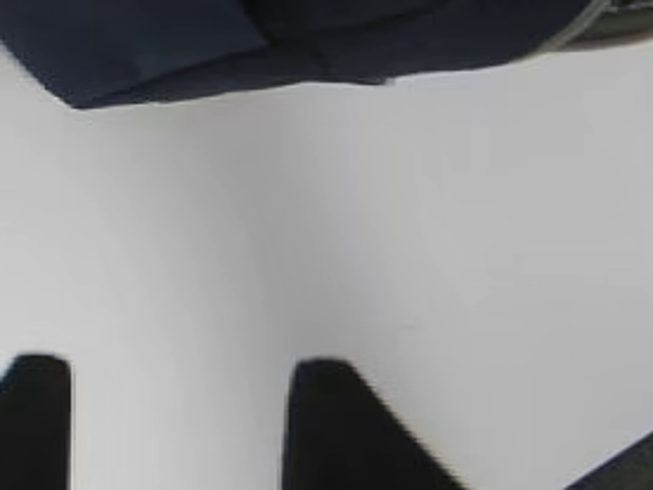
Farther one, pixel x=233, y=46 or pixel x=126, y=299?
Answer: Pixel x=126, y=299 is the farther one.
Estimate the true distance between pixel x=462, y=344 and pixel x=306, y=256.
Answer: About 6.7cm, straight-line.
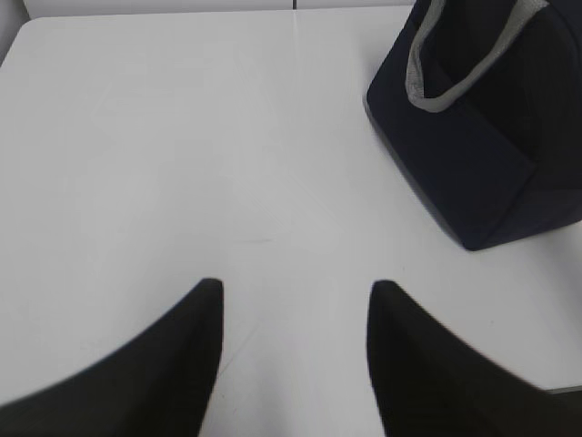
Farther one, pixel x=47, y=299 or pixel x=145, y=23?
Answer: Pixel x=145, y=23 is the farther one.
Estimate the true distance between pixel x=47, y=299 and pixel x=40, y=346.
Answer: About 4.2cm, straight-line.
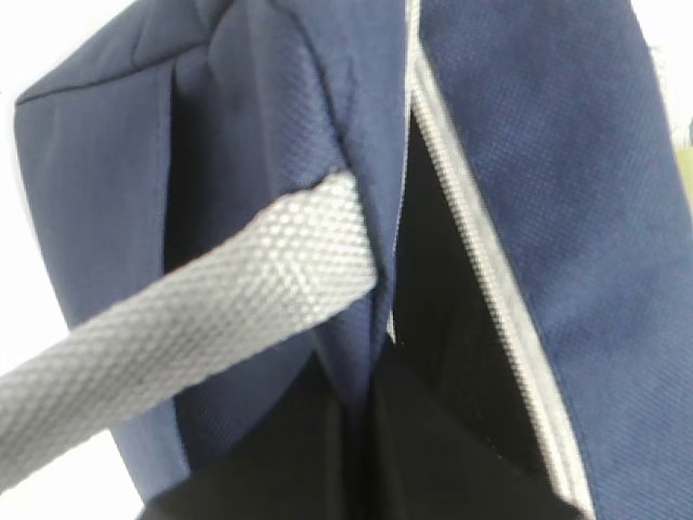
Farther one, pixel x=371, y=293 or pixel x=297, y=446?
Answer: Pixel x=371, y=293 is the farther one.
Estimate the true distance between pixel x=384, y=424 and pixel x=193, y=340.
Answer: About 3.2cm, straight-line.
